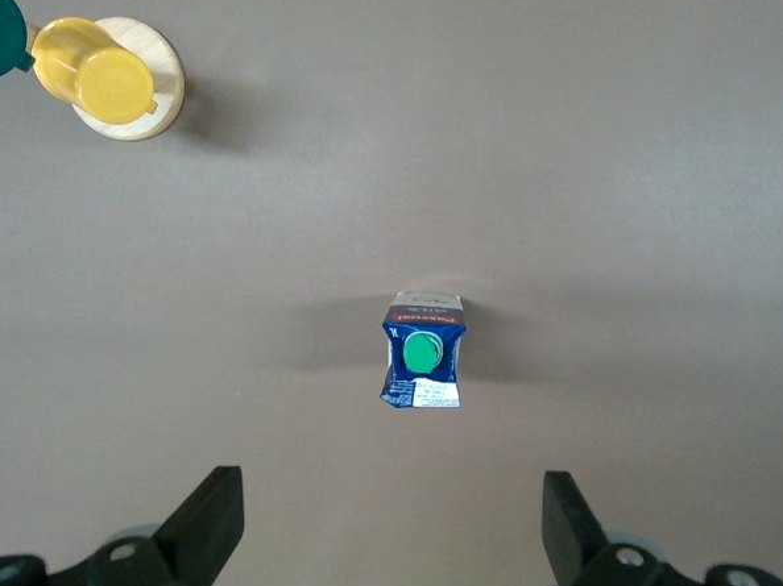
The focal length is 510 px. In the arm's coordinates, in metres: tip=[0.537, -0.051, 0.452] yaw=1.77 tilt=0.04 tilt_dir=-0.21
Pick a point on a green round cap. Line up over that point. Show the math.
Green round cap: pixel (423, 346)
Where the gripper would land: (418, 344)
Error right in the picture ~ 0.004 m
Error up in the picture ~ -0.003 m
Picture right, in the arm's axes = (cos(yaw), sin(yaw)) = (cos(1.77), sin(1.77)) = (-0.198, 0.980)
Picture up, in the arm's axes = (-sin(yaw), cos(yaw)) = (-0.980, -0.198)
Move = error right * picture right + error up * picture up = 0.004 * (-0.198, 0.980) + (-0.003) * (-0.980, -0.198) = (0.002, 0.005) m
New position = tip + move = (0.537, -0.051) + (0.002, 0.005) = (0.539, -0.046) m
Length of the move = sqrt(0.002**2 + 0.005**2) = 0.005 m
Lined up already (within 0.02 m)? 0.005 < 0.02, so yes
